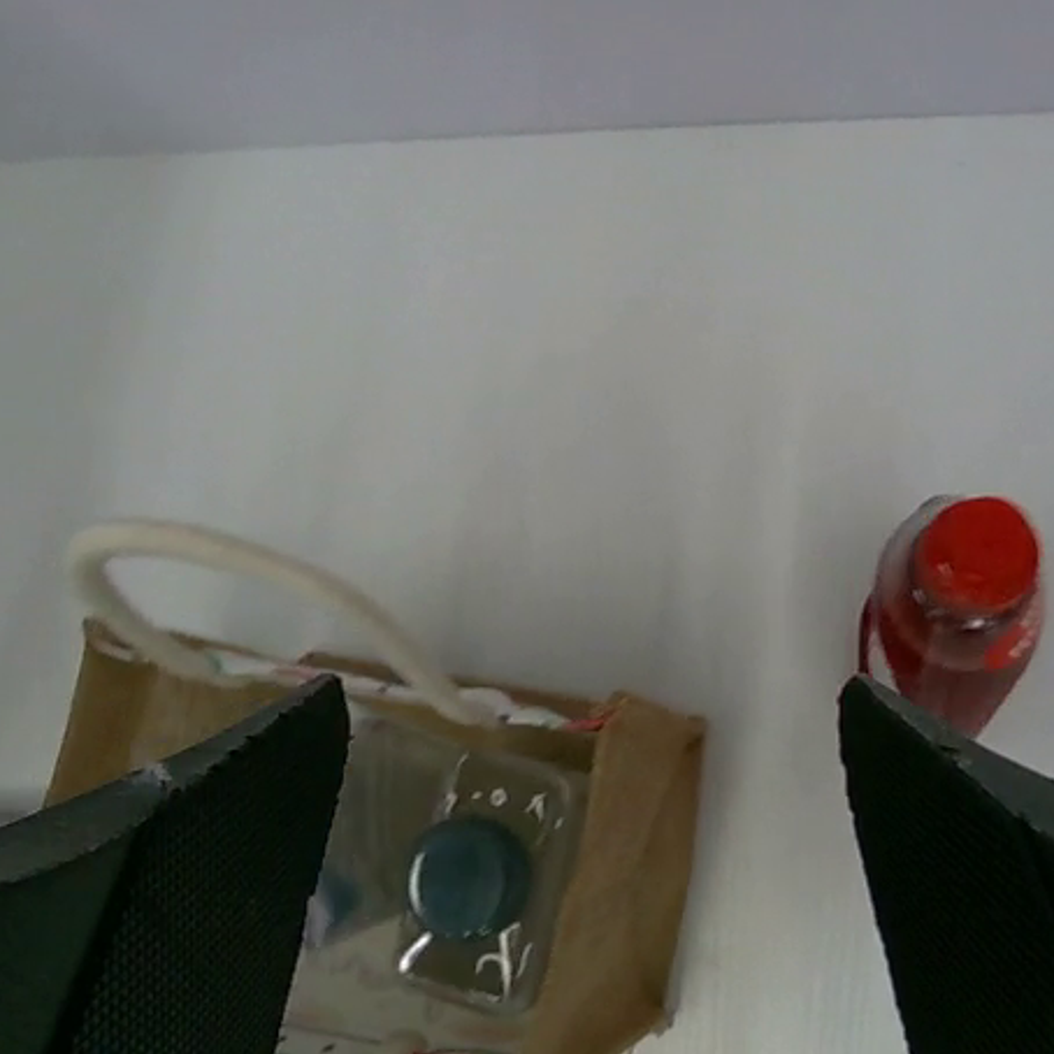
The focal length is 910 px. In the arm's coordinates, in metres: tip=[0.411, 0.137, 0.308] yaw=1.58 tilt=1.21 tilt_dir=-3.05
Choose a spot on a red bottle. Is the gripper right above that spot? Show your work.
Red bottle: at (955, 602)
Going straight down, the gripper lands at: (742, 806)
Gap right in the picture ≈ 0.073 m
Gap up in the picture ≈ 0.038 m
Picture right, in the arm's axes = (cos(yaw), sin(yaw)) = (cos(1.58), sin(1.58)) = (-0.009, 1.000)
Picture up, in the arm's axes = (-sin(yaw), cos(yaw)) = (-1.000, -0.009)
Move = gap right * picture right + gap up * picture up = 0.073 * (-0.009, 1.000) + 0.038 * (-1.000, -0.009) = (-0.039, 0.073) m
New position = tip + move = (0.411, 0.137) + (-0.039, 0.073) = (0.372, 0.210) m
Length of the move = sqrt((-0.039)^2 + 0.073^2) = 0.083 m
Lined up (within 0.02 m)? 0.083 >= 0.02, so no
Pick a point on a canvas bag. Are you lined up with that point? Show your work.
Canvas bag: at (152, 695)
Going straight down, the gripper lands at: (742, 806)
Gap right in the picture ≈ -0.219 m
Gap up in the picture ≈ 0.037 m
Picture right, in the arm's axes = (cos(yaw), sin(yaw)) = (cos(1.58), sin(1.58)) = (-0.009, 1.000)
Picture up, in the arm's axes = (-sin(yaw), cos(yaw)) = (-1.000, -0.009)
Move = gap right * picture right + gap up * picture up = -0.219 * (-0.009, 1.000) + 0.037 * (-1.000, -0.009) = (-0.035, -0.219) m
New position = tip + move = (0.411, 0.137) + (-0.035, -0.219) = (0.376, -0.082) m
Length of the move = sqrt((-0.035)^2 + (-0.219)^2) = 0.222 m
Lined up (within 0.02 m)? 0.222 >= 0.02, so no
